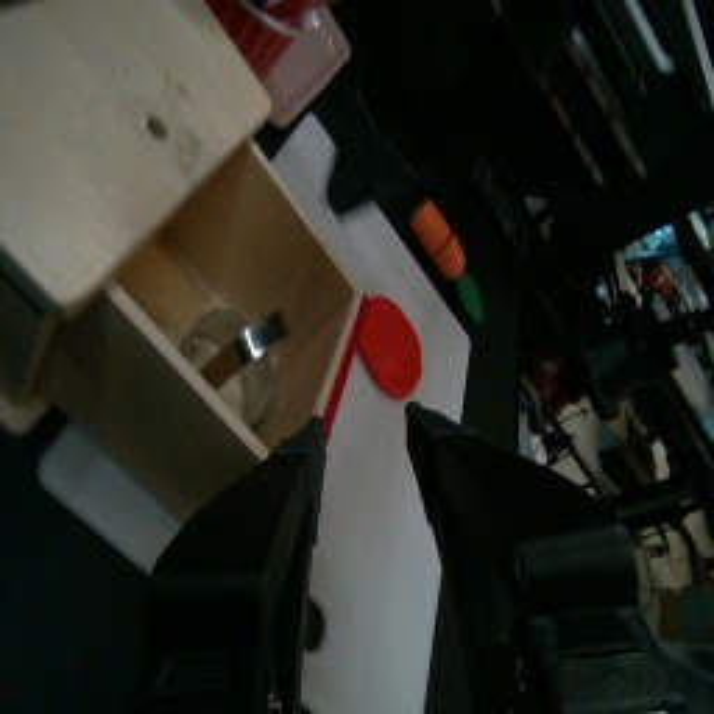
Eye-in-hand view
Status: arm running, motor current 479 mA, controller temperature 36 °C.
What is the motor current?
479 mA
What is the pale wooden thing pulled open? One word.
Drawer
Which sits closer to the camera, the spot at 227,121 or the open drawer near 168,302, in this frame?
spot at 227,121
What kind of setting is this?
A dim, cluttered indoor workspace
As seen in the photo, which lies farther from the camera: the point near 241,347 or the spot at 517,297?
spot at 517,297
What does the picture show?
A black gripper points toward an open wooden drawer on a dark table, with a red round object, an orange item and a white board nearby.
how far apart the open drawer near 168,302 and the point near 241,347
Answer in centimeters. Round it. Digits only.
8
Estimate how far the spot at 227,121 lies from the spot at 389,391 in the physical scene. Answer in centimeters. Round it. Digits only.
23
